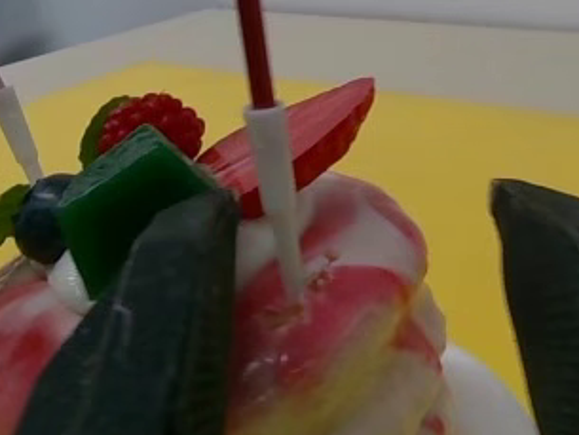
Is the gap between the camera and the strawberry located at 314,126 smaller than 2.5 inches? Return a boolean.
false
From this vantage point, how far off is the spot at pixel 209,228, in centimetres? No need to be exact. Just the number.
9
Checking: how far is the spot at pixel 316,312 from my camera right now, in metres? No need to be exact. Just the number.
0.10
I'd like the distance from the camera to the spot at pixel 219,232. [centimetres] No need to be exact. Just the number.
9
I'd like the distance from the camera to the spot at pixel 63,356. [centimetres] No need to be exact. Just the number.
7
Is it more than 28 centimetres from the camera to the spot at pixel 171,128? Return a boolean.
false
